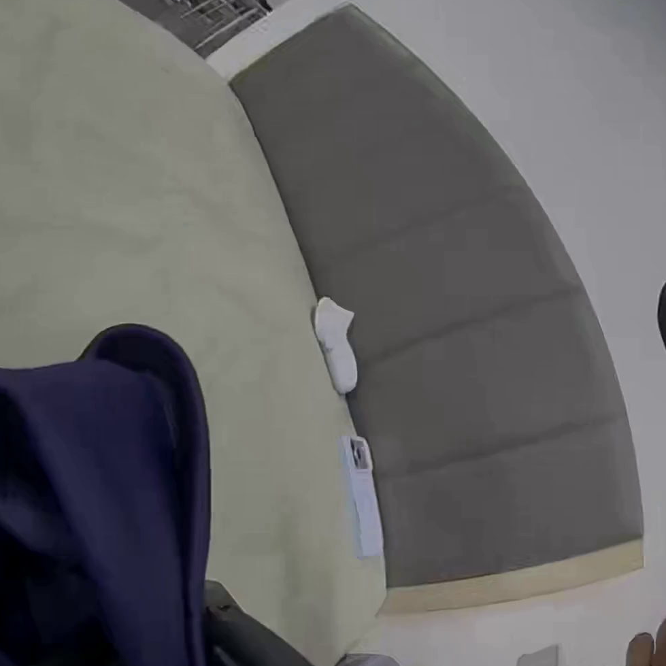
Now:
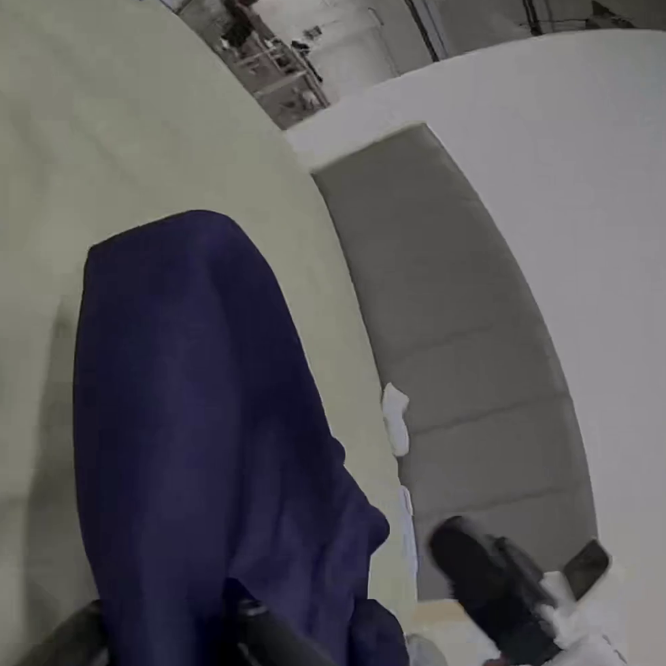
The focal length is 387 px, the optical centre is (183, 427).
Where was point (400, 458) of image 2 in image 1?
[348, 395]
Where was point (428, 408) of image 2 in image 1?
[383, 324]
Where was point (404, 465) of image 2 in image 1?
[355, 404]
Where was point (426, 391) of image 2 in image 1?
[379, 301]
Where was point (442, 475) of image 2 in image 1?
[412, 416]
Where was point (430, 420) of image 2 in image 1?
[388, 340]
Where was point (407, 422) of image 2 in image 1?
[354, 344]
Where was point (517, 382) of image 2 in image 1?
[507, 276]
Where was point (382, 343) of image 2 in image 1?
[317, 249]
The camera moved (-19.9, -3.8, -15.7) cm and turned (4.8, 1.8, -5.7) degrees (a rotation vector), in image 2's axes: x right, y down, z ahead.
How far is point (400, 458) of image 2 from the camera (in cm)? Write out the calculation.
Match in image 1: (348, 395)
Lens distortion: too large to triangulate
Depth ~ 66.9 cm
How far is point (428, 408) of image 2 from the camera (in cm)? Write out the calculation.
Match in image 1: (383, 324)
Lens distortion: too large to triangulate
Depth ~ 64.9 cm
